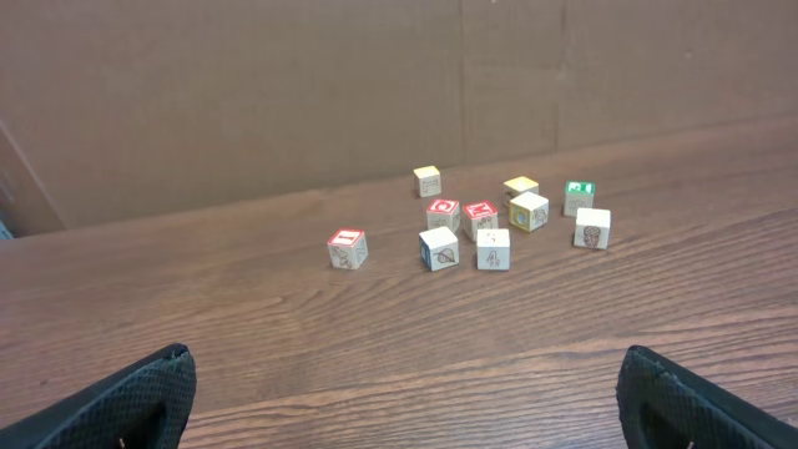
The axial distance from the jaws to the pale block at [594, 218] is 28.9 cm.
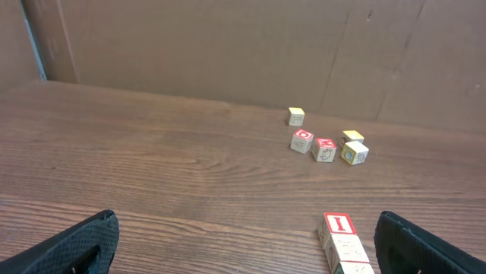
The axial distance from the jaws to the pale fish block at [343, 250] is 10.3 cm.
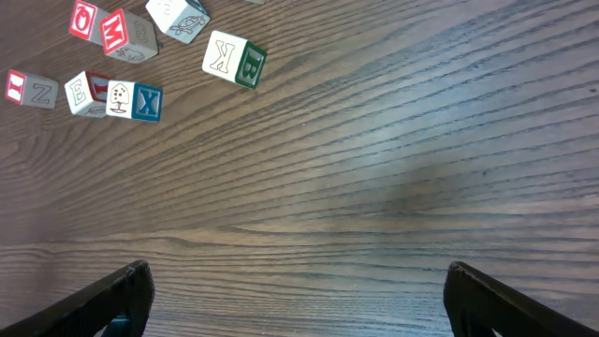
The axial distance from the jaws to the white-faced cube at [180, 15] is 18.1 cm.
